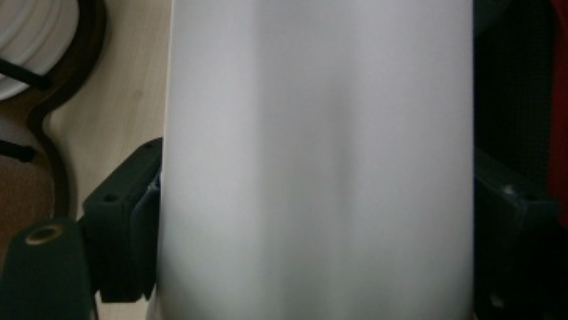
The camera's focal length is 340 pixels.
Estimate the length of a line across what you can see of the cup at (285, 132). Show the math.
Physical span ≈ 5.9 cm
Endpoints: (164, 132), (472, 132)
Span in the image = 472 − 164 = 308 px
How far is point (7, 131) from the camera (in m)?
0.17
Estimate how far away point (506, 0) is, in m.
0.07
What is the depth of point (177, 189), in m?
0.07
